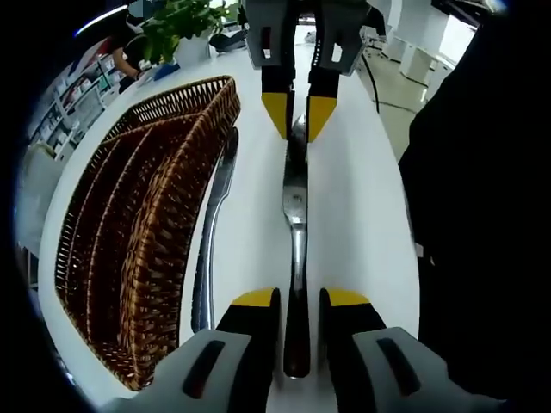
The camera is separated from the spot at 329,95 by 11.4 cm.
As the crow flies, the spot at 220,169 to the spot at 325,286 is 14.5 cm.
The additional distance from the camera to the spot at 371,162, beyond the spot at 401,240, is 3.9 cm.
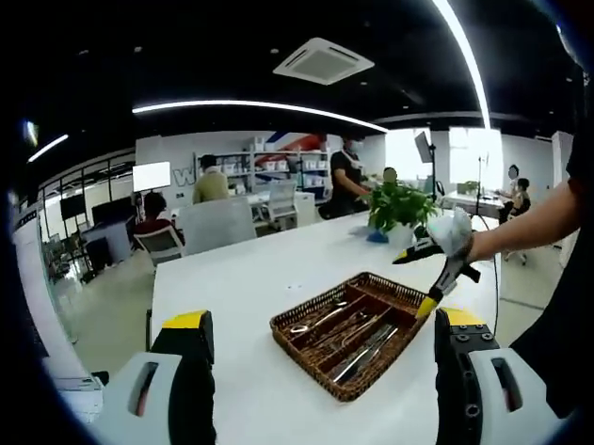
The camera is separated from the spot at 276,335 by 38.3 cm.
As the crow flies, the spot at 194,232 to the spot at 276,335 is 88.8 cm.
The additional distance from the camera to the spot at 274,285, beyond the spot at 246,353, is 28.8 cm.
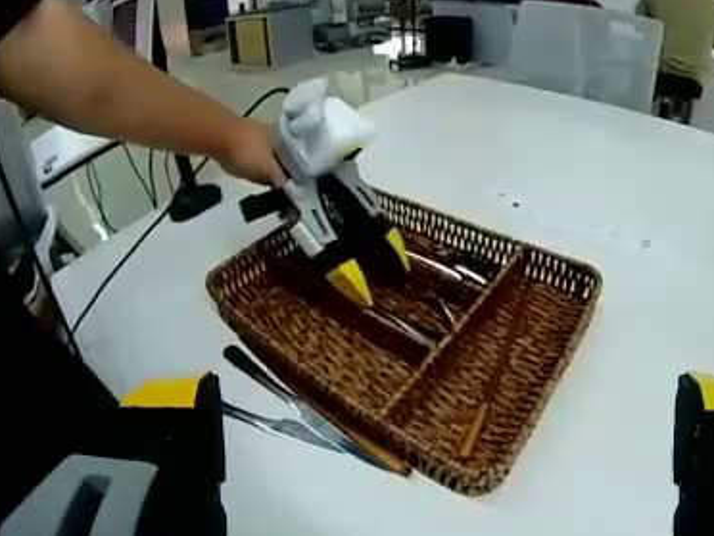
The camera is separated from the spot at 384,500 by 28.5 cm.
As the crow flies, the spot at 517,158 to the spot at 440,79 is 56.6 cm.
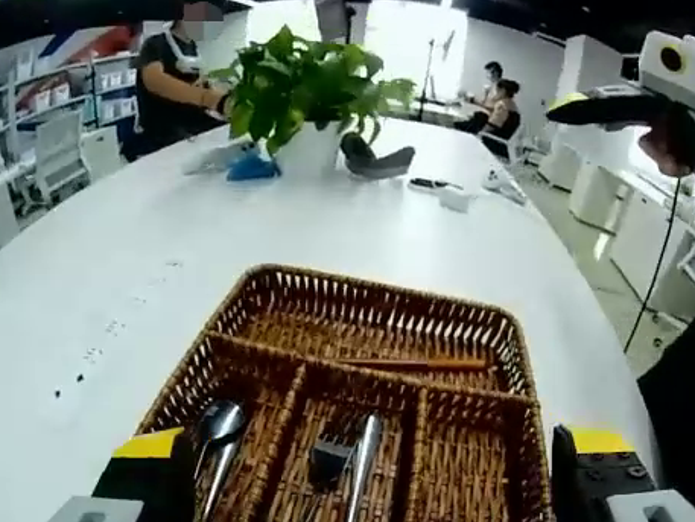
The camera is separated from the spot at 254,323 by 29.1 cm.
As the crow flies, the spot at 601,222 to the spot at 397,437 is 369.7 cm.
